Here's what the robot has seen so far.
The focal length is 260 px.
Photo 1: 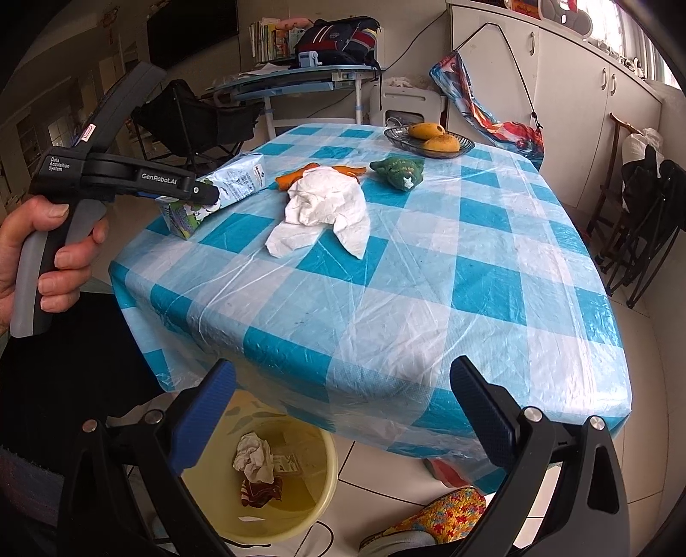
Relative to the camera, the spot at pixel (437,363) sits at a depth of 5.1 inches.
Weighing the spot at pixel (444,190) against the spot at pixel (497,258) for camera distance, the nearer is the spot at pixel (497,258).
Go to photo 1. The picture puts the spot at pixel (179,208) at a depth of 8.1 inches.
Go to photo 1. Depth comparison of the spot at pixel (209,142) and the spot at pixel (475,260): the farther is the spot at pixel (209,142).
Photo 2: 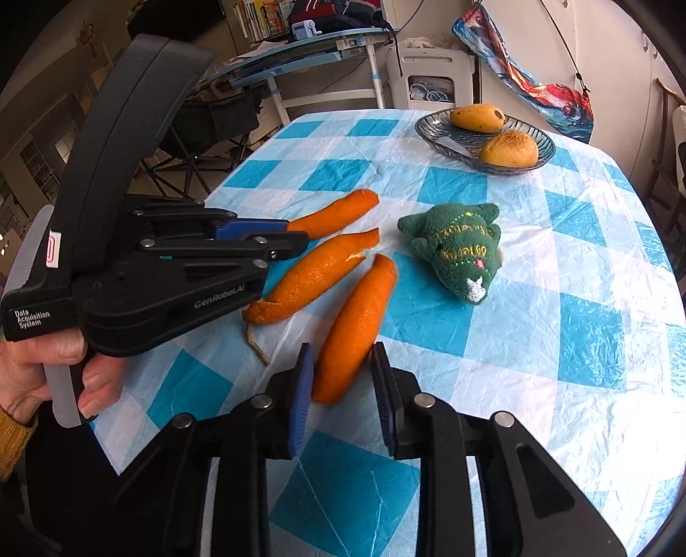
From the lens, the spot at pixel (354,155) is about 9.8 inches away.
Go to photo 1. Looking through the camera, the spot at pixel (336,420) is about 7.7 inches away.
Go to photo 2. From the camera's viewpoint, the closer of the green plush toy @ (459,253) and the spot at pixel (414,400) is the spot at pixel (414,400).
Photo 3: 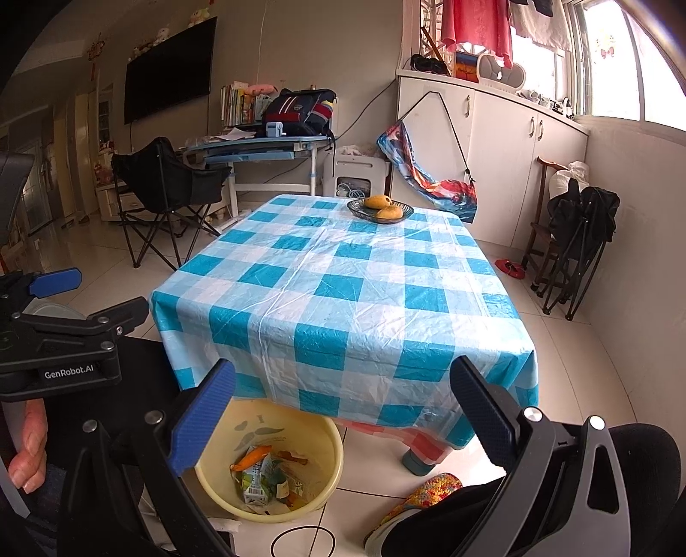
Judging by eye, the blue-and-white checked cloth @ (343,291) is 12.9 inches from the camera.
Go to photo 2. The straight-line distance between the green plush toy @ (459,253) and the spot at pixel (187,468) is 5.6 inches.
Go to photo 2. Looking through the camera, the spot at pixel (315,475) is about 3.9 inches away.
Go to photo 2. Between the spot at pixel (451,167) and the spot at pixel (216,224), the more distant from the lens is the spot at pixel (451,167).
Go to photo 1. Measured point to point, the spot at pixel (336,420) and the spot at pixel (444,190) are 10.3 inches apart.
